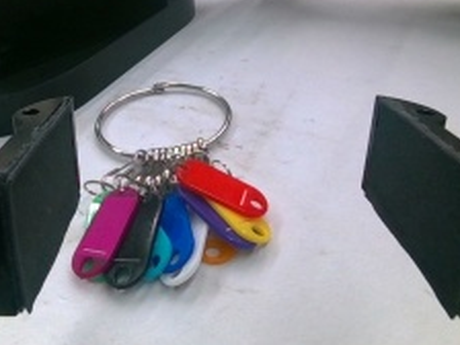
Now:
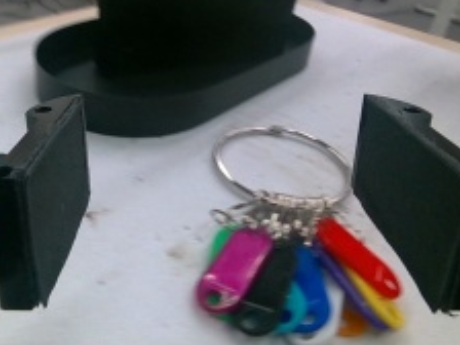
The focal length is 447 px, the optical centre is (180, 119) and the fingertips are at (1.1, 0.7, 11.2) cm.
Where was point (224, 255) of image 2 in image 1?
[95, 222]
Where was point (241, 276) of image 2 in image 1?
[111, 237]
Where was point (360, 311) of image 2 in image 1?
[225, 237]
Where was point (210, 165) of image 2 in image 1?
[94, 139]
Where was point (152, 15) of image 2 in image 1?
[17, 8]
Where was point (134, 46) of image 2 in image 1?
[10, 44]
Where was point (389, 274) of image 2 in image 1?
[254, 195]
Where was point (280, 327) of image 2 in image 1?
[150, 273]
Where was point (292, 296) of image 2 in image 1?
[159, 242]
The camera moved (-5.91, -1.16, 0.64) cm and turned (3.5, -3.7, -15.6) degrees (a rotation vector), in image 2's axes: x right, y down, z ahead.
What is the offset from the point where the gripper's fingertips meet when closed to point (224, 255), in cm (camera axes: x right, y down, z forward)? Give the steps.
In image 1: (95, 222)
Lens distortion: small
With the camera's turn undone = (95, 222) rotated by (-3.5, 3.7, 15.6) degrees = (95, 226)
Shift in x = 95 − 224 = -129 px
Pixels from centre = 95 − 180 = -85 px
Depth = (focal length × move right − pixels from centre × move ahead) / shift = (447 × (-5.91) − (-85) × 0.64) / (-129) = (-2641.77 − (-54.4)) / (-129) = -2587.37 / (-129) = 20.1 cm
Right of the camera = (x − centre x) × depth / focal length = (224 − 180) × 20.1 / 447 = 2.0 cm
Down from the camera = (y − centre y) × depth / focal length = (255 − 119) × 20.1 / 447 = 6.1 cm
From the fingertips = (right, down, depth) − fingertips = (2.0, 6.1, 20.1) − (1.1, 0.7, 11.2) = (0.9, 5.4, 8.9) cm
Would the fingertips close on that exact spot? no
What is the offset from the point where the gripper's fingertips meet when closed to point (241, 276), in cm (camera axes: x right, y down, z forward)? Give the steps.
In image 1: (111, 237)
Lens distortion: small
With the camera's turn undone = (111, 237) rotated by (-3.5, 3.7, 15.6) degrees = (106, 246)
Shift in x = 106 − 241 = -135 px
Pixels from centre = 106 − 180 = -74 px
Depth = (focal length × move right − pixels from centre × move ahead) / shift = (447 × (-5.91) − (-74) × 0.64) / (-135) = (-2641.77 − (-47.36)) / (-135) = -2594.41 / (-135) = 19.2 cm
Right of the camera = (x − centre x) × depth / focal length = (241 − 180) × 19.2 / 447 = 2.6 cm
Down from the camera = (y − centre y) × depth / focal length = (276 − 119) × 19.2 / 447 = 6.7 cm
From the fingertips = (right, down, depth) − fingertips = (2.6, 6.7, 19.2) − (1.1, 0.7, 11.2) = (1.5, 6.0, 8.0) cm
Would the fingertips close on that exact spot? no
